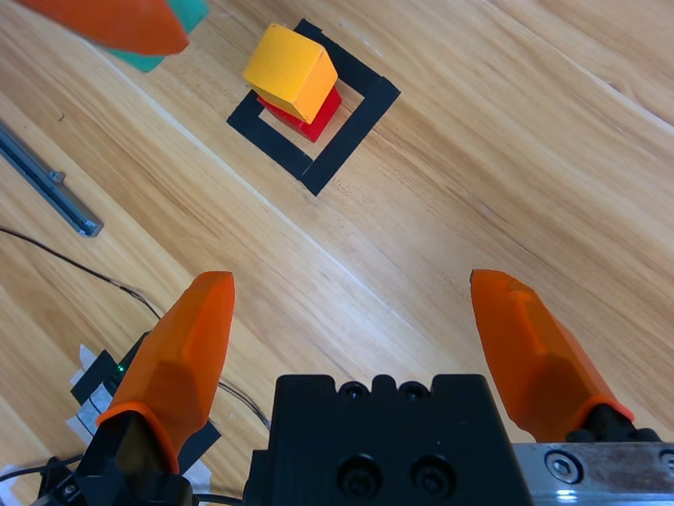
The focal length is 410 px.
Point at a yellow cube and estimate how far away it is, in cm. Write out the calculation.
Position in the image: (291, 73)
Opposite edges: (255, 52), (328, 92)
Size in pixels = √((328 − 255)² + (92 − 52)²) = 83 px
Real size ≈ 5.2 cm
Depth = focal length × real size / size in pixels = 410 × 5.2 / 83 = 25.7 cm
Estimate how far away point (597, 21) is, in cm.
28.4
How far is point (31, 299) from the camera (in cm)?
38.8
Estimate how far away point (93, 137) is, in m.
0.373
